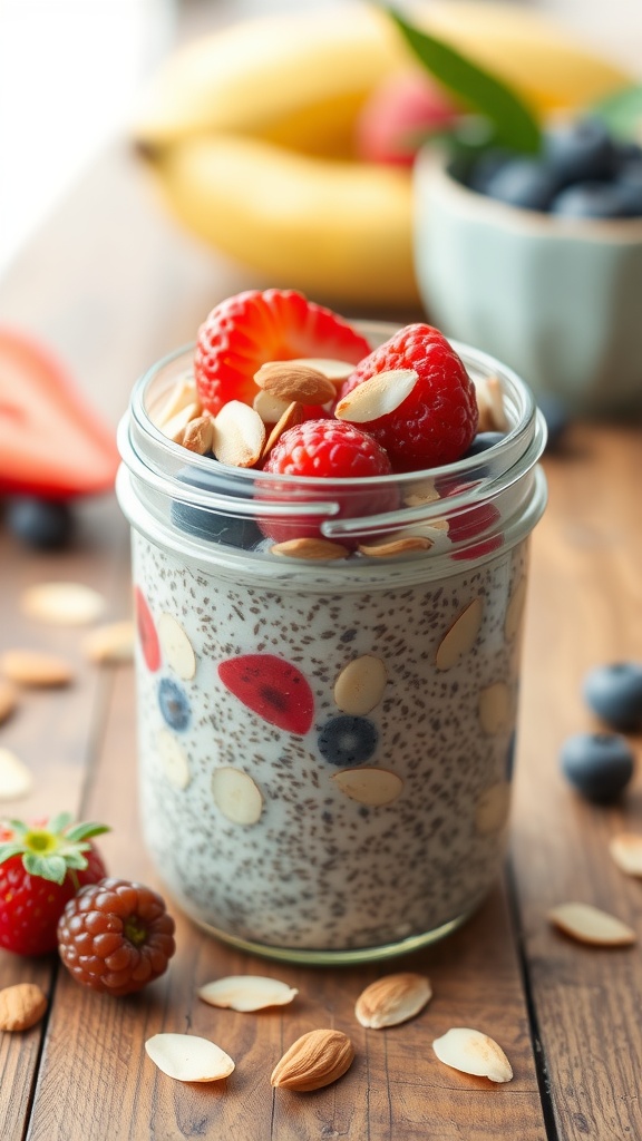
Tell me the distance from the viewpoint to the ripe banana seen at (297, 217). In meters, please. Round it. 0.59 m
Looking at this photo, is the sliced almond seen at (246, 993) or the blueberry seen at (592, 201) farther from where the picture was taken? the blueberry
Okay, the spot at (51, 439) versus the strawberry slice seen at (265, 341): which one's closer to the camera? the strawberry slice seen at (265, 341)
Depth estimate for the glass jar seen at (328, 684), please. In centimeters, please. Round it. 32 cm
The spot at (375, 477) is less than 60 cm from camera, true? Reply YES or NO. YES
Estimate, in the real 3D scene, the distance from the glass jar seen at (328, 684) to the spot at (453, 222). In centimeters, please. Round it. 24 cm
